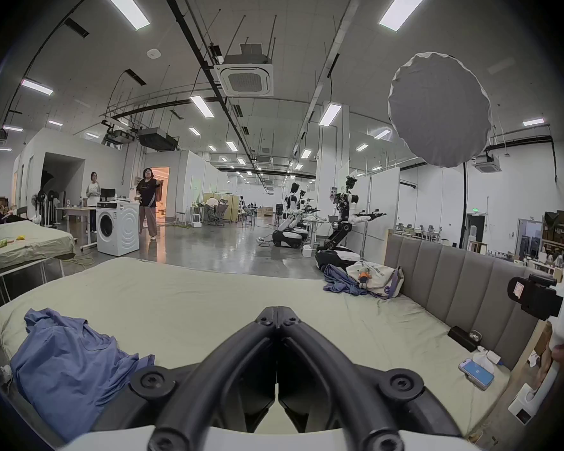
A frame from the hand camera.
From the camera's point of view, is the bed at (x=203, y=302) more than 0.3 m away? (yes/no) Yes
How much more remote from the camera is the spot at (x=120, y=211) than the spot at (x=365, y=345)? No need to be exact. 1.5 m
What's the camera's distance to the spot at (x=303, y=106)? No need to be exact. 6.0 m
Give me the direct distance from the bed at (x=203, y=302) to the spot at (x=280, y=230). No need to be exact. 3.7 m
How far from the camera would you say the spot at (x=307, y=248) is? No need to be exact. 3.7 m
